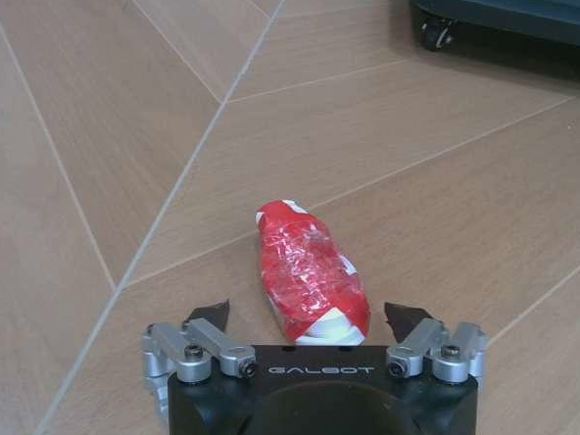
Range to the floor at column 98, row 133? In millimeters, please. 292 millimeters
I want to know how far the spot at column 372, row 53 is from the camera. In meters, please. 0.427 meters
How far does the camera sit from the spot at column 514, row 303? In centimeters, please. 25.0 centimeters
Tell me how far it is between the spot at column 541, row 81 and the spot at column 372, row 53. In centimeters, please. 20.1 centimeters
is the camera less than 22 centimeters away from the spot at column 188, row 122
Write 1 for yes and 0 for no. 0
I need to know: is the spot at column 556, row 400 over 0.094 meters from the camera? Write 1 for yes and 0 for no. 1
